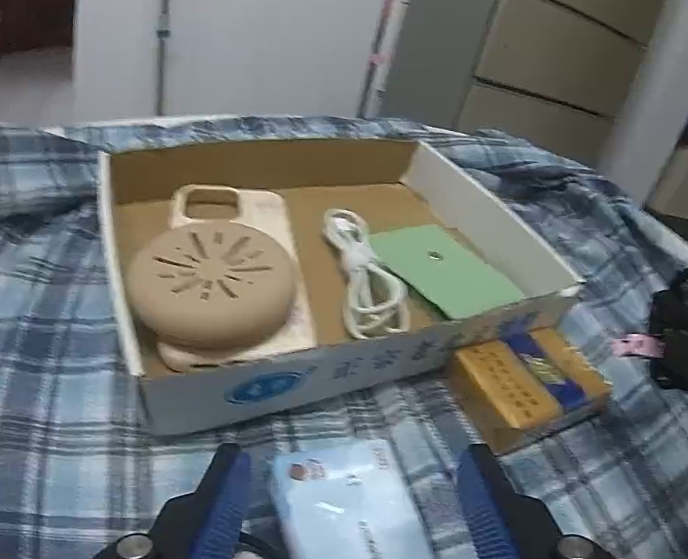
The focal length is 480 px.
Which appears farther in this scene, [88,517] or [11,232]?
[11,232]

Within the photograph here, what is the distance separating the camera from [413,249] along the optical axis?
0.309m

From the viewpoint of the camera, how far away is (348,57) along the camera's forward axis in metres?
1.381

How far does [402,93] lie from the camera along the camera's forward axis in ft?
4.520

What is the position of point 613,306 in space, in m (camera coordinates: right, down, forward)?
(0.212, 0.017, 0.336)

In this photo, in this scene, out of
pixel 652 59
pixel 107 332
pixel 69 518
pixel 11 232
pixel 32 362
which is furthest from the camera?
pixel 652 59

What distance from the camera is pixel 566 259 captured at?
0.375 m

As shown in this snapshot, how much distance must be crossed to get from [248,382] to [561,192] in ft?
1.180

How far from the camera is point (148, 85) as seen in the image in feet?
4.035

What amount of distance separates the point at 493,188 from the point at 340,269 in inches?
8.74

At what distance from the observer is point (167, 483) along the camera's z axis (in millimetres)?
161

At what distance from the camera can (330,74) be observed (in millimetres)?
1403

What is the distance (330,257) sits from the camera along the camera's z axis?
291mm

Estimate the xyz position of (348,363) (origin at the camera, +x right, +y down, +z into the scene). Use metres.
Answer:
(0.002, 0.033, 0.191)

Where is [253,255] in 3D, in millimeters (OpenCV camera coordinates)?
(-44, -12, 231)

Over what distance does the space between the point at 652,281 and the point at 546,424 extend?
23.2cm

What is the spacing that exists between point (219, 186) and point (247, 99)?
118.9 cm

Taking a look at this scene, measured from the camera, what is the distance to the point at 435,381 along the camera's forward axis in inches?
9.13

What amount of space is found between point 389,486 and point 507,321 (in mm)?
118

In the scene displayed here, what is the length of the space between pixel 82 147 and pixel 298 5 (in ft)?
3.809

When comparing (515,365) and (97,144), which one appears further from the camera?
(97,144)

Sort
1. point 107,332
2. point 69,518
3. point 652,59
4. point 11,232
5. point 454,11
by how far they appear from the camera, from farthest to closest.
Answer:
1. point 652,59
2. point 454,11
3. point 11,232
4. point 107,332
5. point 69,518
